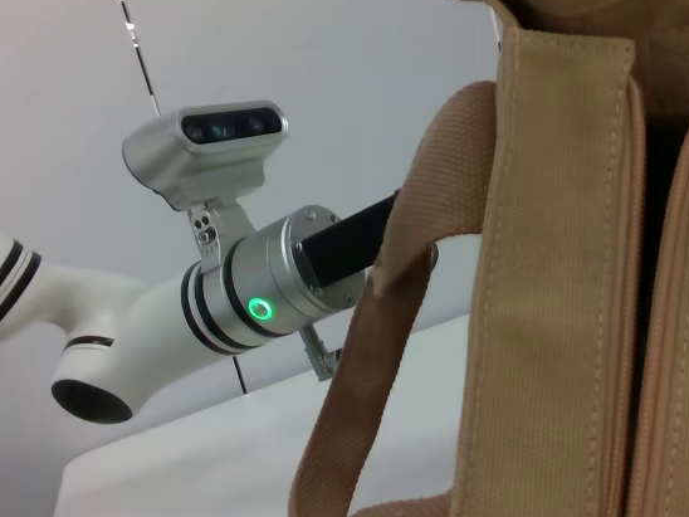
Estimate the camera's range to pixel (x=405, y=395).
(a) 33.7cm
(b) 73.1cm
(b)
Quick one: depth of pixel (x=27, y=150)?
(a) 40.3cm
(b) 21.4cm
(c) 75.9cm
(c)
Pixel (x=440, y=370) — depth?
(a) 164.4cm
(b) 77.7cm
(b)
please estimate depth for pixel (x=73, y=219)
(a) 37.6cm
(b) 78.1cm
(b)
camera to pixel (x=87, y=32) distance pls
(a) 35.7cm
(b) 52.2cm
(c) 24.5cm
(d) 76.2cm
(d)
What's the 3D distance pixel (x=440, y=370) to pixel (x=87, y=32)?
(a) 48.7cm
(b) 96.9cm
(a)
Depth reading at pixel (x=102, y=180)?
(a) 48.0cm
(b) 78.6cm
(b)
